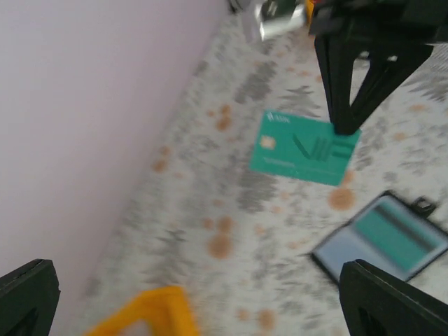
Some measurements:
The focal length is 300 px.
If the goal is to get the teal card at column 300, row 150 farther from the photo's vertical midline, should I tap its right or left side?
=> Left
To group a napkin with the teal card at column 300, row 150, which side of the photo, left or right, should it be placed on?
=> Right
